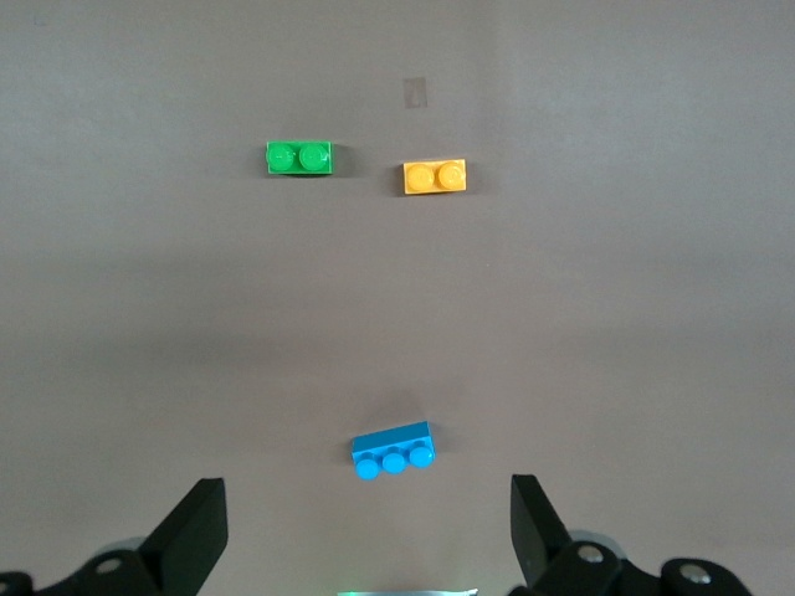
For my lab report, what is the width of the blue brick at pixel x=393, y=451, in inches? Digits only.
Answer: 2.1
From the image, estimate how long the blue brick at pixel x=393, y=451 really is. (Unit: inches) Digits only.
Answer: 3.8
